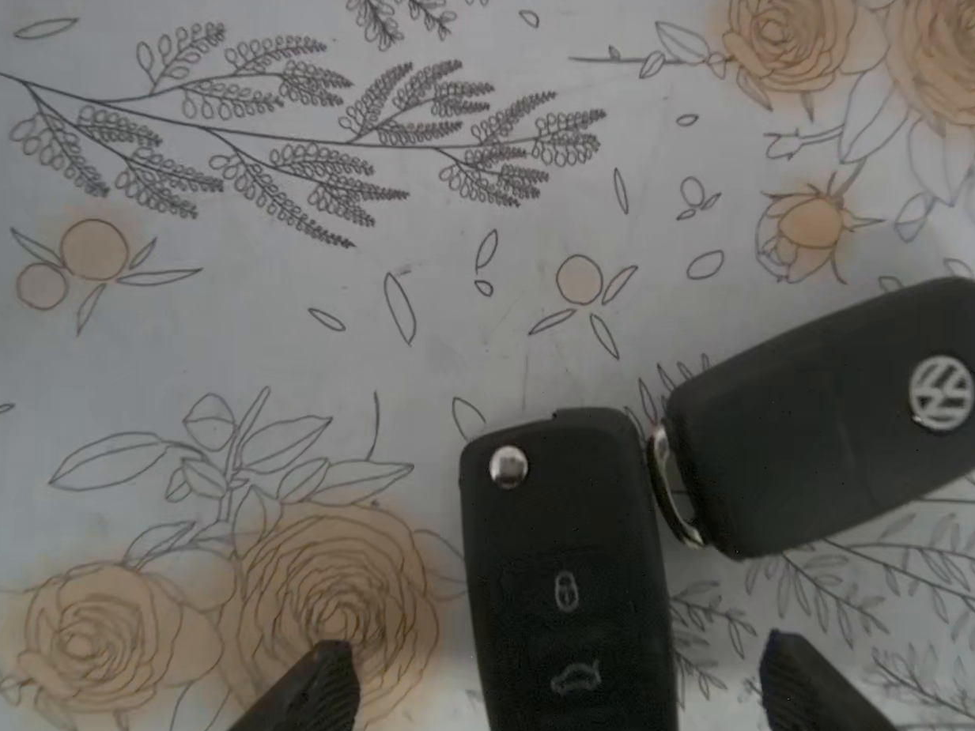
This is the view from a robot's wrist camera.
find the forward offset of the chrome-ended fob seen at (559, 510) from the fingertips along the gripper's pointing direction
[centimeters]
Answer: I'd say 0.5 cm.
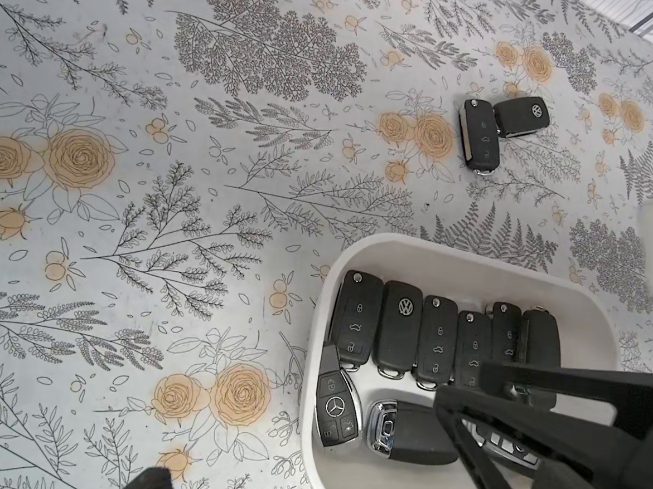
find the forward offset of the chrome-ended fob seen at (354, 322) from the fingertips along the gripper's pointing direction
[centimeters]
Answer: I'd say 16.7 cm.
